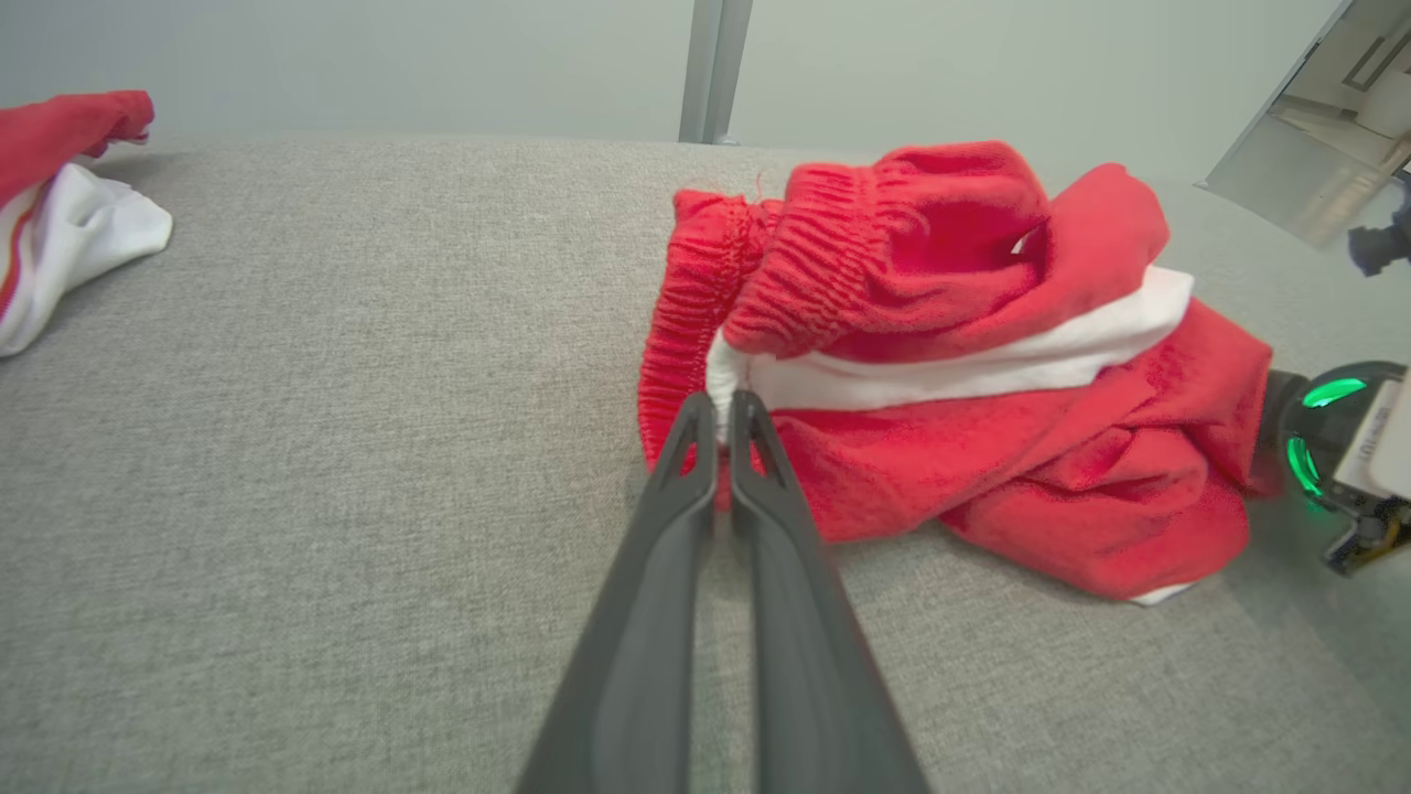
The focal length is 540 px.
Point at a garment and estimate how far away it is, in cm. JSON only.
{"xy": [1065, 442], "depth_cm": 14.4}
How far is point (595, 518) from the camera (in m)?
0.149
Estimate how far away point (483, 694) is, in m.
0.118
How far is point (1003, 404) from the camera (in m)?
0.135
